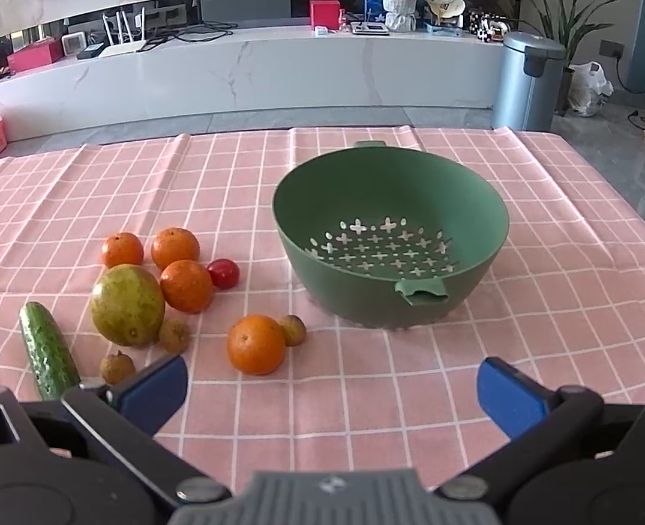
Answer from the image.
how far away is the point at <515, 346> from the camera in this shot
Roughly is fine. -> Estimated at 34 cm.
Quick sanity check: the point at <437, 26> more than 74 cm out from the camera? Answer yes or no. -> Yes
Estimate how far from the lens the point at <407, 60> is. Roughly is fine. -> Looks like 164 cm.
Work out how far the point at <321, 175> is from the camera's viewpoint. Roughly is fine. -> Depth: 42 cm.
